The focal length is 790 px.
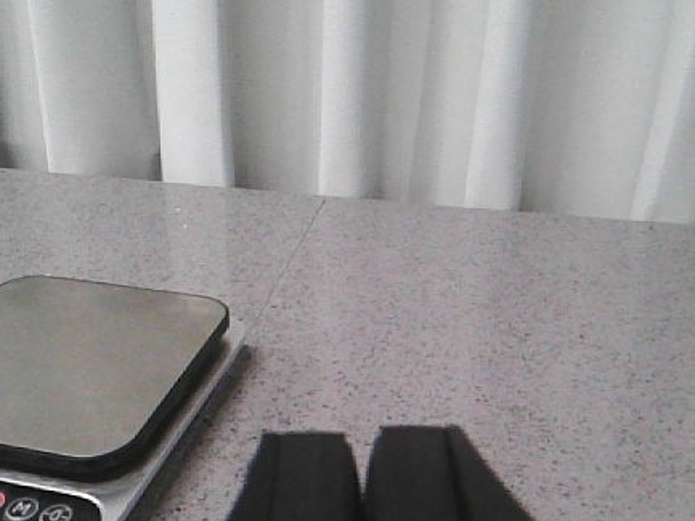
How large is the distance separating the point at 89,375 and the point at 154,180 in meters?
0.420

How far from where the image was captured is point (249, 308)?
0.507 m

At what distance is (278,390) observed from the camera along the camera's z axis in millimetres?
424

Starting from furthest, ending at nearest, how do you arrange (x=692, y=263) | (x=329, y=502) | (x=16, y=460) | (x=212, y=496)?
(x=692, y=263), (x=212, y=496), (x=16, y=460), (x=329, y=502)

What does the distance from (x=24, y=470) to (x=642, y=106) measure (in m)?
0.542

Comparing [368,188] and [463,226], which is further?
[368,188]

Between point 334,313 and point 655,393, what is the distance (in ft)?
0.636

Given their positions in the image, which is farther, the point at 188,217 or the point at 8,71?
the point at 8,71

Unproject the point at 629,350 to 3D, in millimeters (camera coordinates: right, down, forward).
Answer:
(169, 54, 474)

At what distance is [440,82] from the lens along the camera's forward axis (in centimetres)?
68.1

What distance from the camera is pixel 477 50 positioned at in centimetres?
65.4

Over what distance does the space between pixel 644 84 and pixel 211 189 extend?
375 millimetres

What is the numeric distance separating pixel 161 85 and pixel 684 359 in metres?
0.480

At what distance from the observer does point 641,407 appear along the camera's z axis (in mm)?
419

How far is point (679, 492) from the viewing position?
360 mm

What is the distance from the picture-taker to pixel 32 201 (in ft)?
2.192

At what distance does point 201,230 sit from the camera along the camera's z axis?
622mm

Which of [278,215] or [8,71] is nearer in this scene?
[278,215]

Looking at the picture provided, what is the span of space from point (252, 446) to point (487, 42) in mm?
396

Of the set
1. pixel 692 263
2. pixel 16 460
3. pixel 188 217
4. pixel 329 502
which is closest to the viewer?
pixel 329 502

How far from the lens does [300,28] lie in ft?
2.212

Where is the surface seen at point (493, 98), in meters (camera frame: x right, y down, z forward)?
(0.120, -0.133, 0.652)

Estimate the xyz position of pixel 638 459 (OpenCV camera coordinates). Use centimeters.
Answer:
(13.9, 9.5, 38.0)
